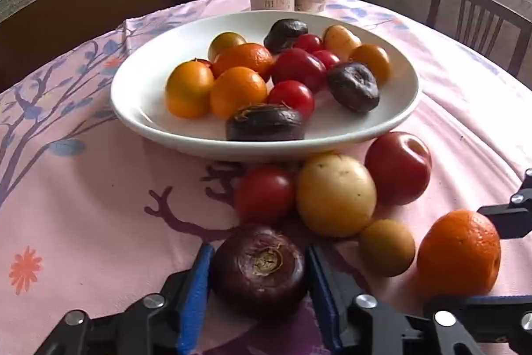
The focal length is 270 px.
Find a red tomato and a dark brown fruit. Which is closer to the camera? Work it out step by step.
Red tomato: at (263, 197), depth ≈ 12.4 cm
Dark brown fruit: at (256, 270), depth ≈ 10.3 cm
Compare the depths: 10.3 < 12.4
Closer to the camera: dark brown fruit
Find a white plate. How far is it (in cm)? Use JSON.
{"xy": [139, 82], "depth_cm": 20.3}
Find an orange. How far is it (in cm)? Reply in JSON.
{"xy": [239, 88], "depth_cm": 15.7}
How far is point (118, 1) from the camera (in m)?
0.732
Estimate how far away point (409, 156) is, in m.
0.121
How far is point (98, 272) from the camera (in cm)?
12.2
